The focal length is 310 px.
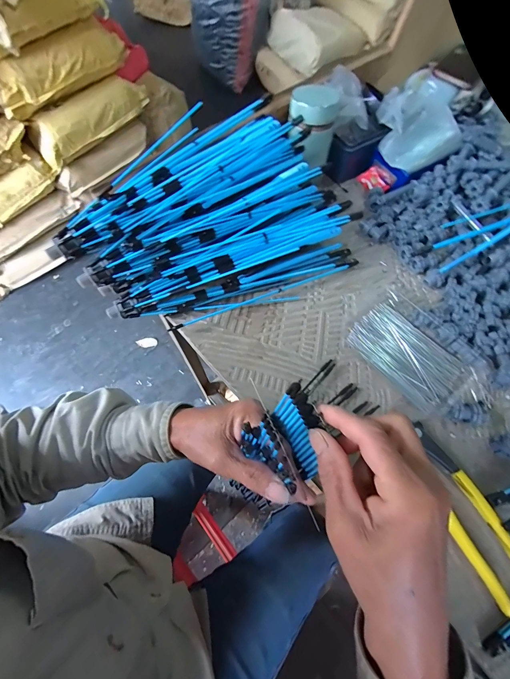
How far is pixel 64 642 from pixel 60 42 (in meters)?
1.335

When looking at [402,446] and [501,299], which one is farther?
[501,299]

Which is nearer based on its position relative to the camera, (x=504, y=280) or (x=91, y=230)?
(x=91, y=230)

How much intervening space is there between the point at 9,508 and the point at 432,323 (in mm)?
474

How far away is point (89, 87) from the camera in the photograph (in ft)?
3.316

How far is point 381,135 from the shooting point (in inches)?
18.02

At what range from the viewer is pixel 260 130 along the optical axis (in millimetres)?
365

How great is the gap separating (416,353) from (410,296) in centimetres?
8.4

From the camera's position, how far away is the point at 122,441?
0.274 meters

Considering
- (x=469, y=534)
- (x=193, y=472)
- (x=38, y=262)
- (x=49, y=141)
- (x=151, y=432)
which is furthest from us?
(x=38, y=262)

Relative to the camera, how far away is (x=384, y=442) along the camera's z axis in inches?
7.04

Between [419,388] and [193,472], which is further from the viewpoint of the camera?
[193,472]

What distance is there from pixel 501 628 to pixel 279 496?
231 mm

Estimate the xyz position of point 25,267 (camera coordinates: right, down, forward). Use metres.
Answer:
(-0.895, -0.281, 1.196)

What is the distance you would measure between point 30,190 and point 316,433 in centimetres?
131.7

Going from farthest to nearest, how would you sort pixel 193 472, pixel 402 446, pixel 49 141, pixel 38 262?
1. pixel 38 262
2. pixel 49 141
3. pixel 193 472
4. pixel 402 446

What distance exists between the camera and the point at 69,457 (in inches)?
10.76

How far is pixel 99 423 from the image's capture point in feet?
0.918

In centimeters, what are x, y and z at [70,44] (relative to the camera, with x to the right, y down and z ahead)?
(-54.8, -87.5, 90.9)

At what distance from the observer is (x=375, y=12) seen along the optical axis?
5.160 feet

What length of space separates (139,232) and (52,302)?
1.127 m

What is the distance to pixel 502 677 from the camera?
0.803 ft

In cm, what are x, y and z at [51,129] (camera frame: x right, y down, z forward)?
(-66.2, -68.4, 99.6)
